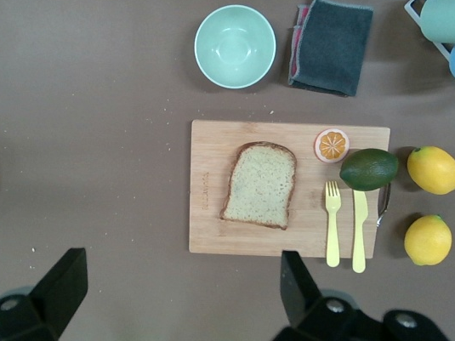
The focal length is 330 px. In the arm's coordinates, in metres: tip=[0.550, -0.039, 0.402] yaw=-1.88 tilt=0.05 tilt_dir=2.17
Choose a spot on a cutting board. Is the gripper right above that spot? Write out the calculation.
Cutting board: pixel (217, 140)
Where the gripper would land: (207, 137)
Gap right in the image ≈ 0.017 m
Gap up in the image ≈ -0.005 m
Image right, in the arm's axes = (cos(yaw), sin(yaw)) = (cos(-1.88), sin(-1.88)) = (-0.304, -0.953)
Image up, in the arm's axes = (-sin(yaw), cos(yaw)) = (0.953, -0.304)
Move = gap right · image right + gap up · image up = 0.017 · (-0.304, -0.953) + (-0.005) · (0.953, -0.304) = (-0.010, -0.015) m
New position = tip + move = (0.550, -0.039) + (-0.010, -0.015) = (0.540, -0.054) m
Length of the move = √((-0.010)² + (-0.015)²) = 0.018 m
Lined up (within 0.02 m)? 0.018 < 0.02, so yes
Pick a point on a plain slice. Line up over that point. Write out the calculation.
Plain slice: pixel (262, 179)
Where the gripper would land: (207, 137)
Gap right in the image ≈ 0.090 m
Gap up in the image ≈ -0.069 m
Image right, in the arm's axes = (cos(yaw), sin(yaw)) = (cos(-1.88), sin(-1.88)) = (-0.304, -0.953)
Image up, in the arm's axes = (-sin(yaw), cos(yaw)) = (0.953, -0.304)
Move = gap right · image right + gap up · image up = 0.090 · (-0.304, -0.953) + (-0.069) · (0.953, -0.304) = (-0.093, -0.065) m
New position = tip + move = (0.550, -0.039) + (-0.093, -0.065) = (0.457, -0.104) m
Length of the move = √((-0.093)² + (-0.065)²) = 0.113 m
Lined up already (within 0.02 m)? 0.113 ≥ 0.02, so no
